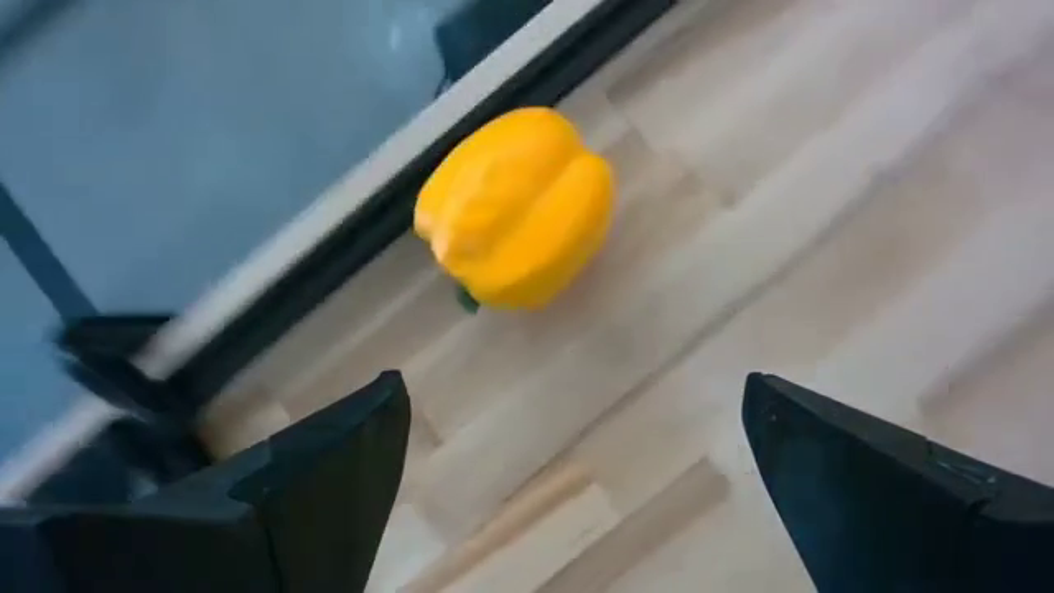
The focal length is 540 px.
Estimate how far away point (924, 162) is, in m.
0.266
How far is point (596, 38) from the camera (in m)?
0.269
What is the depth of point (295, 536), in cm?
6.4
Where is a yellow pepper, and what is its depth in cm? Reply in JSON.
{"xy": [514, 208], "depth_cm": 21.7}
